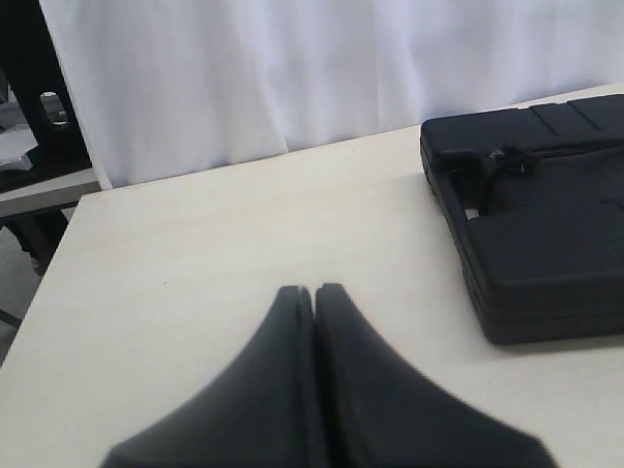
What's the distance between the surface at (221, 243) and the surface at (342, 435)? Measure in cm.
Answer:
About 47.0 centimetres
Find the distance between the surface at (236, 407) and the camera. Measure in cm.
Answer:
About 6.8 centimetres
depth check: the surface at (476, 209) vs the surface at (342, 435), which is farther
Answer:
The surface at (476, 209)
Compute the depth of the surface at (126, 32) in camera coordinates. Measure in cm.
Answer:
About 57.3 centimetres
